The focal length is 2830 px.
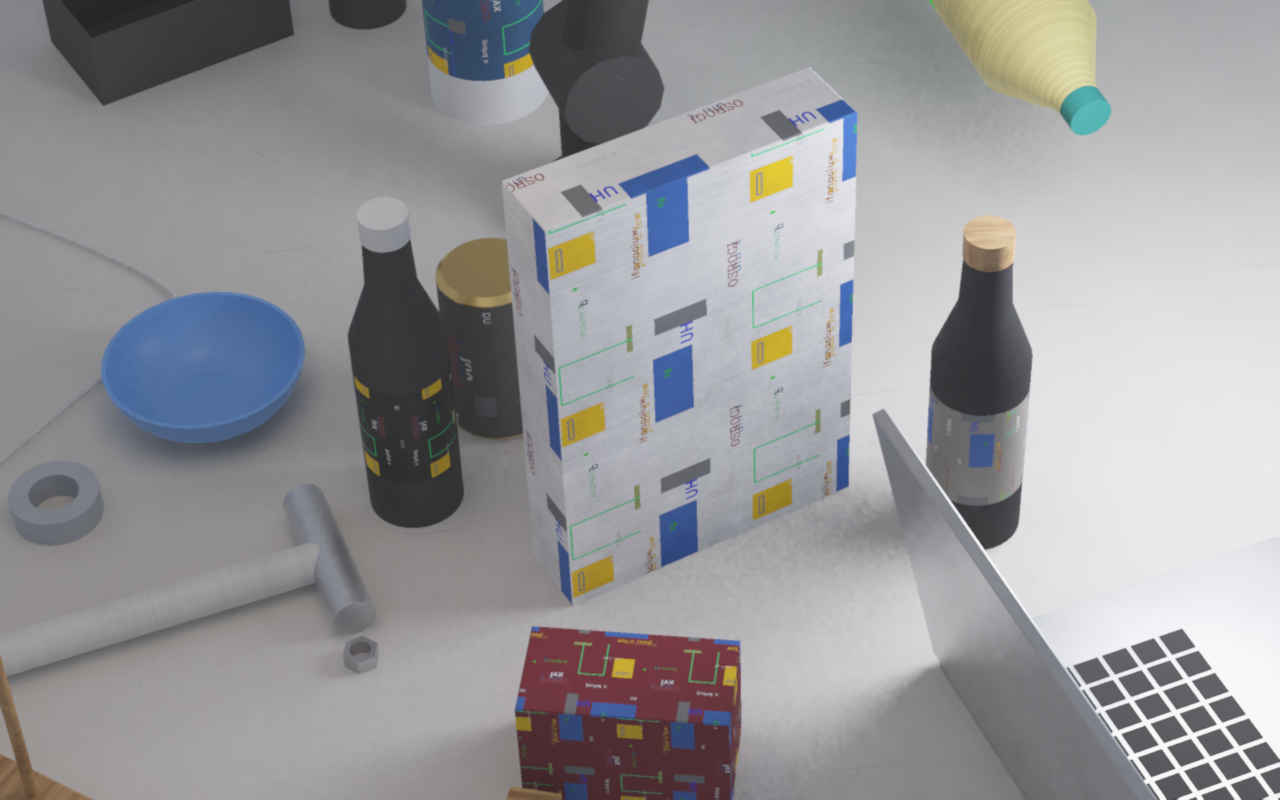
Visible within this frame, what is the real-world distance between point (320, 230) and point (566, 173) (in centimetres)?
47.8

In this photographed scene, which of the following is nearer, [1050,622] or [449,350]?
[1050,622]

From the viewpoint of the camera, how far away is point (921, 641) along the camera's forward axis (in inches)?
66.84

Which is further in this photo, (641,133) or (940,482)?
(940,482)

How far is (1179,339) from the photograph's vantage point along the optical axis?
1887 millimetres

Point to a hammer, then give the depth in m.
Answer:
(213, 593), 1.716 m

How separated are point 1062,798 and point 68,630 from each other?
603 millimetres

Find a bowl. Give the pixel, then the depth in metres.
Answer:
(204, 366), 1.893 metres

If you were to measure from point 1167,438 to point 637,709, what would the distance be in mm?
449

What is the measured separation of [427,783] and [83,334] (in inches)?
18.66

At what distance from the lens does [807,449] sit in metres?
1.751

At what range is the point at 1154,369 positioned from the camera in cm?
186.6

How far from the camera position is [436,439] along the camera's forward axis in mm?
1738

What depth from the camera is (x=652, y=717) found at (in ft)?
5.117

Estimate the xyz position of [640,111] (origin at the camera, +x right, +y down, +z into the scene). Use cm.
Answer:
(0.0, -19.3, 189.5)

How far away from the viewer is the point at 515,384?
1.804 meters

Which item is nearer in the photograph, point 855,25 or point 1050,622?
point 1050,622

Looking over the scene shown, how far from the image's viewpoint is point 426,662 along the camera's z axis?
169.9 cm

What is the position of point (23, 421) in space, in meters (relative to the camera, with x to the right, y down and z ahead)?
(-0.406, 0.014, 1.866)
